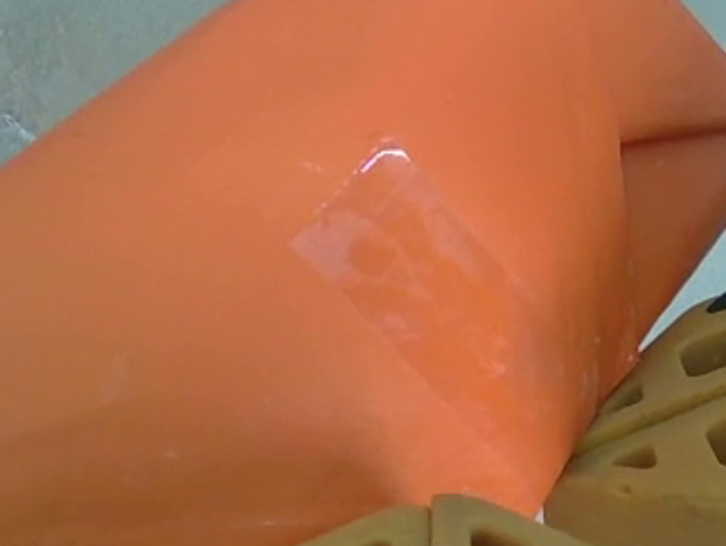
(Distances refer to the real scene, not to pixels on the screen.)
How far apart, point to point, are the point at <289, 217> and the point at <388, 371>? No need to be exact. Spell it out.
two centimetres
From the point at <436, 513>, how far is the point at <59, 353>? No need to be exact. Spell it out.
four centimetres
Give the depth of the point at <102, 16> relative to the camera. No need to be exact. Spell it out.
twenty-four centimetres
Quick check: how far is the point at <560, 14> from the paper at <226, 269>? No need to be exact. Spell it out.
six centimetres
